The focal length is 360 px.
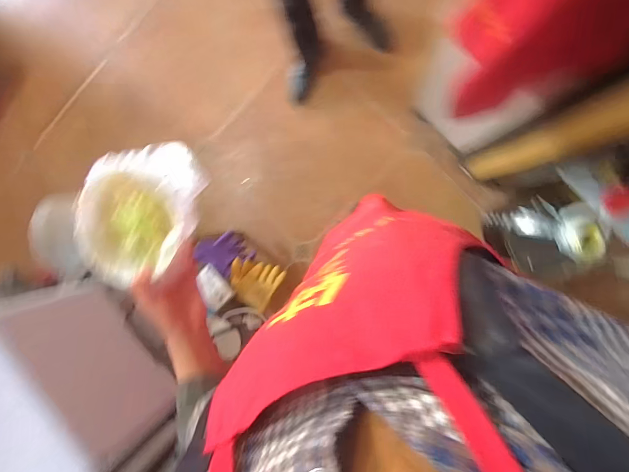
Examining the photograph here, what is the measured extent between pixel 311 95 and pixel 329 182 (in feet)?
1.150

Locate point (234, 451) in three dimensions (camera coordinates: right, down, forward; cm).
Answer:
(-5.3, 14.2, 23.7)

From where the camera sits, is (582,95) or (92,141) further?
(92,141)

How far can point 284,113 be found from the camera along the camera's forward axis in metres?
1.464

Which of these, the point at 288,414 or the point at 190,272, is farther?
the point at 190,272

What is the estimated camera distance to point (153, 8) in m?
1.596

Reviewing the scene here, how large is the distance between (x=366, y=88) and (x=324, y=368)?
4.382 ft

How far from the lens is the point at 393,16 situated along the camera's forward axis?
3.897 feet

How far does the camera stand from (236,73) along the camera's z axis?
1740mm

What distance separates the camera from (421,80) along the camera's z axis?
1284mm

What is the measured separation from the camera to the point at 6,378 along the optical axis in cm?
55.8

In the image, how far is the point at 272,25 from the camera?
1663 millimetres

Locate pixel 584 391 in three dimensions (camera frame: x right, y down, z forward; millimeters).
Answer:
(149, 86, 199)

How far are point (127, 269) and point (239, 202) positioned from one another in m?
1.070

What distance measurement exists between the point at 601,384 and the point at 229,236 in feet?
3.594

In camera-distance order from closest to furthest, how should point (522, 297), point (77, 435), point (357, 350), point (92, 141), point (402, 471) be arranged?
point (402, 471) → point (357, 350) → point (522, 297) → point (77, 435) → point (92, 141)

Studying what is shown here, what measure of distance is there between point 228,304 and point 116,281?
0.632 m

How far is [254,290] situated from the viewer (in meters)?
1.117

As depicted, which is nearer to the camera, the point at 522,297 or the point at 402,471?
the point at 402,471

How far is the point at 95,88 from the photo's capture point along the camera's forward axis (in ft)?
5.048

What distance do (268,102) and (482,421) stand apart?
1453mm

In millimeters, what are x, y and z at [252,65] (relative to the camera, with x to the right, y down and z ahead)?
(-297, -819, 1728)

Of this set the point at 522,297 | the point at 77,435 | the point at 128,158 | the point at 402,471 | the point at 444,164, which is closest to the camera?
the point at 402,471
